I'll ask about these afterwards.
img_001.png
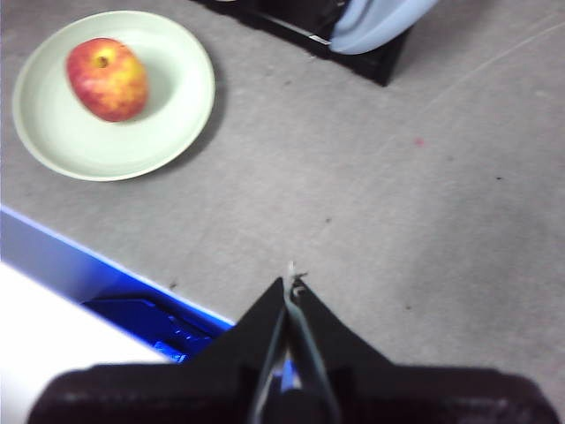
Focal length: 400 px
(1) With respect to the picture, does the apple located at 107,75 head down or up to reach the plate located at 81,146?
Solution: down
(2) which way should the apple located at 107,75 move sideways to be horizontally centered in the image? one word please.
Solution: right
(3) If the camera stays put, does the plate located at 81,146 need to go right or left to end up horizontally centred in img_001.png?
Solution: right
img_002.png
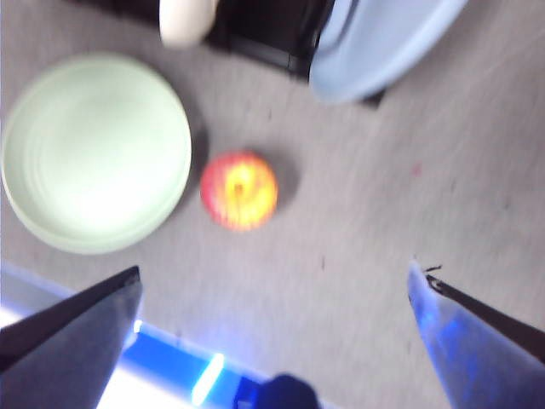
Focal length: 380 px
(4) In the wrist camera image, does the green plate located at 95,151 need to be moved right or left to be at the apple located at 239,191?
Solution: right
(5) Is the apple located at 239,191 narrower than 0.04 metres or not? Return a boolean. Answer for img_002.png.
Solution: false
